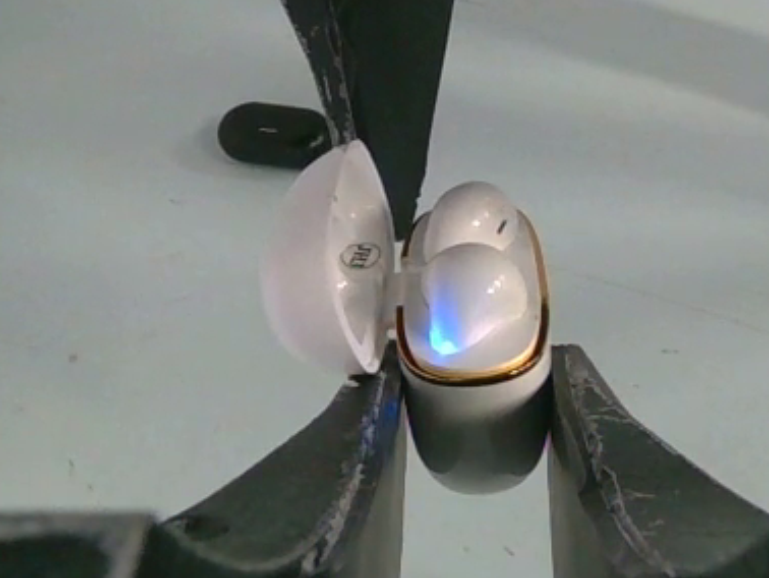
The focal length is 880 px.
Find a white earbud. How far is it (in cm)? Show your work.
Pixel: (475, 216)
Edges: (426, 224), (517, 211)
Size in pixels = √((517 − 426)² + (224 − 211)²) = 92 px
Actual size ≈ 1.5 cm
Depth = focal length × actual size / size in pixels = 880 × 1.5 / 92 = 14.3 cm
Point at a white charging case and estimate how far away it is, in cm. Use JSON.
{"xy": [336, 271], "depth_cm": 12.8}
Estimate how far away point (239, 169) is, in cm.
50.8
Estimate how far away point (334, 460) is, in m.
0.095
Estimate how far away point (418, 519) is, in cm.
38.4
